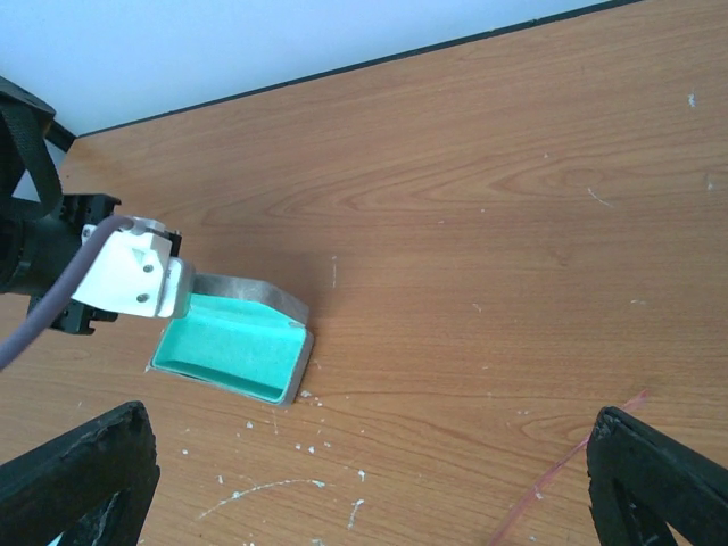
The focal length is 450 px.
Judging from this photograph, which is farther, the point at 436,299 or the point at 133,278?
the point at 436,299

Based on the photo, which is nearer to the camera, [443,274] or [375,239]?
[443,274]

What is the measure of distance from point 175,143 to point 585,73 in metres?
0.524

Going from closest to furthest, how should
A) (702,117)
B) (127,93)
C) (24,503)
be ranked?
(24,503)
(702,117)
(127,93)

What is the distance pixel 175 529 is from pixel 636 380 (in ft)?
1.162

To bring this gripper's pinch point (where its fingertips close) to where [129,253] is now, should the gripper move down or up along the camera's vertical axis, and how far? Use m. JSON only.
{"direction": "up", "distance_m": 0.044}

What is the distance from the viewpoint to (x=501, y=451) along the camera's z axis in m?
0.280

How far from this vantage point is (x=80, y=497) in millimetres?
73

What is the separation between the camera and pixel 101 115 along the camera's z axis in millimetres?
771

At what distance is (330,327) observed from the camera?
1.239 ft

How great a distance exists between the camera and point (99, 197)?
31.6 centimetres

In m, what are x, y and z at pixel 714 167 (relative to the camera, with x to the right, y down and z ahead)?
(0.243, -0.071, 0.304)

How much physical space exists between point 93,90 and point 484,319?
73.4cm

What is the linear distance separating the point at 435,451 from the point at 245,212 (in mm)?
326

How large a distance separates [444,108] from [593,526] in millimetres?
363

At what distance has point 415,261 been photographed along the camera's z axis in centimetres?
37.2

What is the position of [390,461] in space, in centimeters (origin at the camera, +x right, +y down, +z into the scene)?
(1.9, 13.1, 30.6)

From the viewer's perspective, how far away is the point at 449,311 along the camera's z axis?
33.9cm

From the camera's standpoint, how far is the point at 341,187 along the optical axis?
1.472ft

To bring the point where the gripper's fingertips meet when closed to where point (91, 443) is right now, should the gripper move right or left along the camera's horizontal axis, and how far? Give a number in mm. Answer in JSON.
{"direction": "left", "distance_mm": 48}

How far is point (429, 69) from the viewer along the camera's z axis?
1.559 ft

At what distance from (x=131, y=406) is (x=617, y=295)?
11.69 inches

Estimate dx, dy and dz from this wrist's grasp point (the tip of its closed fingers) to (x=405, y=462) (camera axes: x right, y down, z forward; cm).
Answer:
(2.7, 9.8, 20.6)

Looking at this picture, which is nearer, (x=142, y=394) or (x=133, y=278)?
(x=133, y=278)

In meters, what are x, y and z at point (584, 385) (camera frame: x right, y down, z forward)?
(0.138, 0.072, 0.277)

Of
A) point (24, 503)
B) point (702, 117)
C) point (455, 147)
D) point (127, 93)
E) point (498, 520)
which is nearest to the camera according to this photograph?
point (24, 503)

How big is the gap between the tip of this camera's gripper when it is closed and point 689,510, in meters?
0.056
